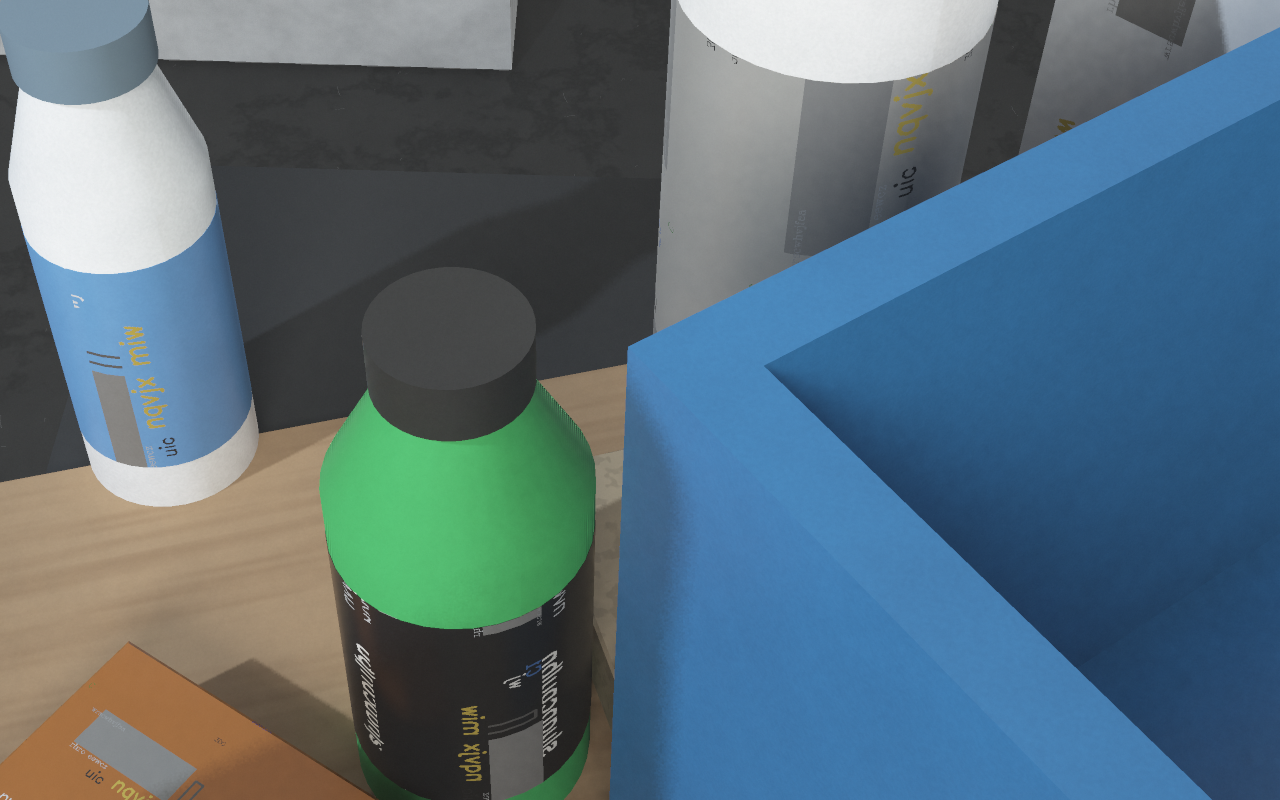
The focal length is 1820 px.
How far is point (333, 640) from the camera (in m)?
0.426
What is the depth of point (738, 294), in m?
0.265
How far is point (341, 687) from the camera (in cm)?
41.8
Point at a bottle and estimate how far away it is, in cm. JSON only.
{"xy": [127, 251], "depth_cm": 39.0}
